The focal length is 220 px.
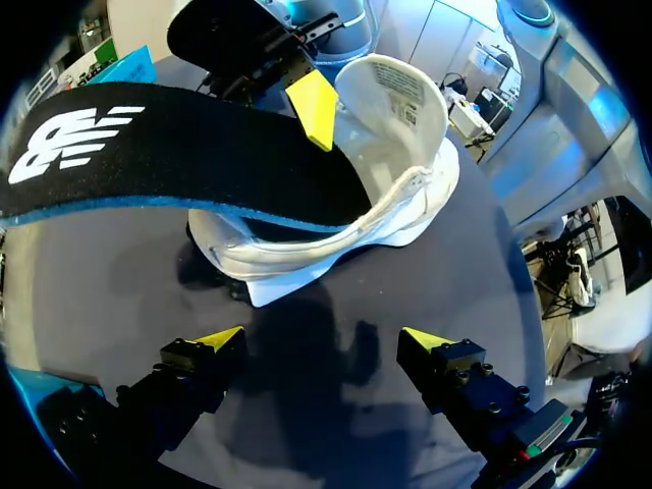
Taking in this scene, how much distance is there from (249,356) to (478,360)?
0.168m

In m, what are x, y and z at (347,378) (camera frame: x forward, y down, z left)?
(0.164, 0.113, -0.021)

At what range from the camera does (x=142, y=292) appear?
0.163 metres

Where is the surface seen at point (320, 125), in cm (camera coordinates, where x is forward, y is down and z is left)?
(9.0, -5.9, 0.2)

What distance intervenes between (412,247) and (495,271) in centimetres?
14.1

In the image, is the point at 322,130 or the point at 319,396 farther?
the point at 319,396

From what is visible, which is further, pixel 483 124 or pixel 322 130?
pixel 483 124

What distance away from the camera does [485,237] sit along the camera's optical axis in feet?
0.778

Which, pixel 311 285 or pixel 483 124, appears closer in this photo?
pixel 311 285

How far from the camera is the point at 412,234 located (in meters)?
0.203

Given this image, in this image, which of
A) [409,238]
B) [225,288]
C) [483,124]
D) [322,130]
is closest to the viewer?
[322,130]

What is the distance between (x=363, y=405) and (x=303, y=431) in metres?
0.060

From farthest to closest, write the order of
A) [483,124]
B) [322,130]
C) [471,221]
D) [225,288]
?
[483,124]
[471,221]
[225,288]
[322,130]

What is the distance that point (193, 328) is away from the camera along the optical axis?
0.162m

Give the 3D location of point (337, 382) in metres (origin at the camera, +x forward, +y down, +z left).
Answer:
(0.162, 0.116, -0.012)

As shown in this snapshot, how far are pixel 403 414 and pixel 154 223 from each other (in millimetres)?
334

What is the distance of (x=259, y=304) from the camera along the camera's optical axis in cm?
17.2

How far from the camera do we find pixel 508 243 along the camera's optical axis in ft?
0.794

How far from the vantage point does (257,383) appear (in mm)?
153

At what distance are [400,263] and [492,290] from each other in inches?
5.65

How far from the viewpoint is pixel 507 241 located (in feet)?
0.797

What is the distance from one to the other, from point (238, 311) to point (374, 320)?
12.2 centimetres

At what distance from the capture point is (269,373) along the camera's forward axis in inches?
6.24
